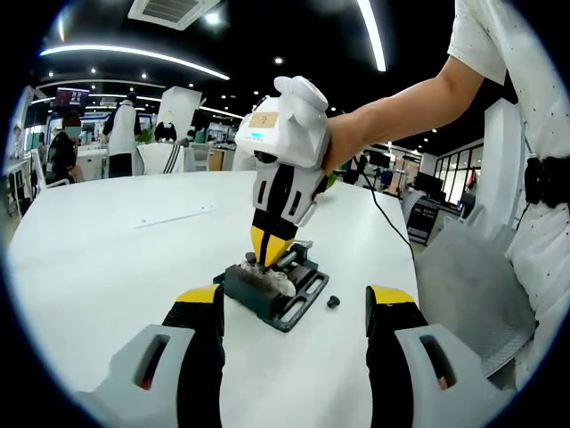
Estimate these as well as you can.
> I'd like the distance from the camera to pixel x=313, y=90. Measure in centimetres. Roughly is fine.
12 cm from the camera.
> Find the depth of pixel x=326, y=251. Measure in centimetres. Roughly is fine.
About 43 cm from the camera.
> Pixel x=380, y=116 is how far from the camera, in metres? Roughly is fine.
0.19 m from the camera.
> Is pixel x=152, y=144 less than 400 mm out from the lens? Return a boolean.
false
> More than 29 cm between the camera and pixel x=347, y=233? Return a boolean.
true
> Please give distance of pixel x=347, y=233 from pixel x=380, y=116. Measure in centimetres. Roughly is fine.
Around 44 cm.
